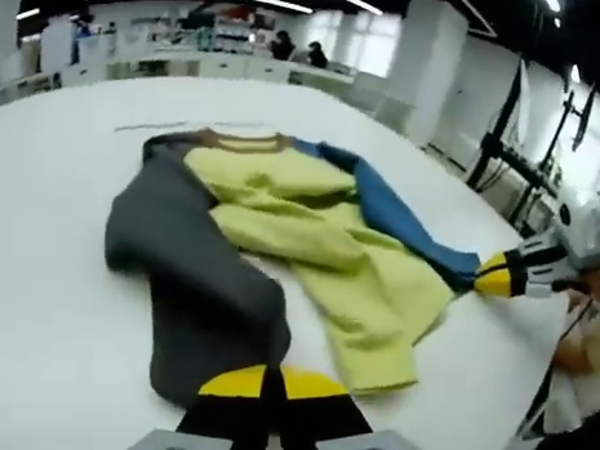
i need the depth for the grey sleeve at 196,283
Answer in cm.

15 cm

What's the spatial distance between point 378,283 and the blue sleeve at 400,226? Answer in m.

0.10 m

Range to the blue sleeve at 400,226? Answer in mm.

266 mm

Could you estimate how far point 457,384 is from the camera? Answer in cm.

16 cm

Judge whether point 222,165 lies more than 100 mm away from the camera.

yes

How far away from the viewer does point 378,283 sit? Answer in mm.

192 mm

